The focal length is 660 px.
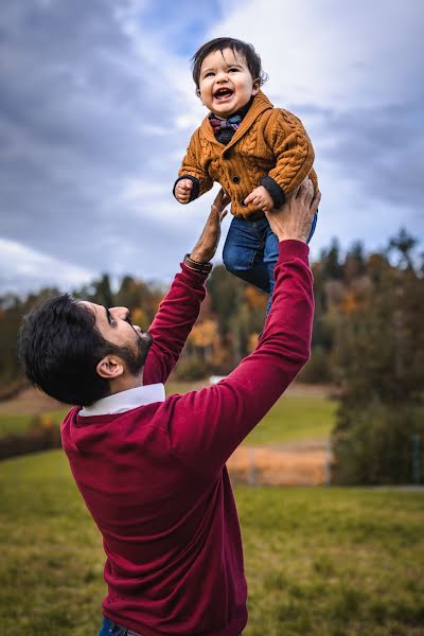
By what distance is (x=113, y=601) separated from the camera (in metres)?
2.54

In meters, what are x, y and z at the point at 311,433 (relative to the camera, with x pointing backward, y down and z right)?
(-46.00, 8.06, 6.94)

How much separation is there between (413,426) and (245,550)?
17.3m

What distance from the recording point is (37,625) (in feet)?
20.1

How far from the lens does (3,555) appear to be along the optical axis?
926 cm

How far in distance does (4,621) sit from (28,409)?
133 ft

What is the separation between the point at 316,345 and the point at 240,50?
4894 centimetres

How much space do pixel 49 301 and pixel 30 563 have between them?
7.30m

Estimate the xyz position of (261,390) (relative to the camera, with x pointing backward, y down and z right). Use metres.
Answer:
(-2.25, 0.25, 0.17)

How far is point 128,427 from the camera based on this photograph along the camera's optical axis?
2287 mm

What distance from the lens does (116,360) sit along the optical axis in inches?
94.7

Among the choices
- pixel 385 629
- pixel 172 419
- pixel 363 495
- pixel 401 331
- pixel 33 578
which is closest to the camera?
pixel 172 419

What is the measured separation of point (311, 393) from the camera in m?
56.3

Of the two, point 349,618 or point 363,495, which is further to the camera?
point 363,495

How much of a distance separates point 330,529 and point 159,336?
383 inches

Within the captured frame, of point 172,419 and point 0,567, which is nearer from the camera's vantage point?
point 172,419

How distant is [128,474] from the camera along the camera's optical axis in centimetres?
233

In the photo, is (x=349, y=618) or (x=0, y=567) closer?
(x=349, y=618)

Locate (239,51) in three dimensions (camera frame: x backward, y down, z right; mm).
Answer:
(-2525, -1025, 104)

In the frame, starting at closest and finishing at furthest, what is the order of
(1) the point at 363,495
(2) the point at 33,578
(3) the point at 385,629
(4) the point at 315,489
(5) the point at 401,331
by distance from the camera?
(3) the point at 385,629 < (2) the point at 33,578 < (1) the point at 363,495 < (4) the point at 315,489 < (5) the point at 401,331

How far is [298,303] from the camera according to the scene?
2.26 meters

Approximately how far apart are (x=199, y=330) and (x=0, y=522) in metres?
36.2

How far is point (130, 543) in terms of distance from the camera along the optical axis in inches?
96.1
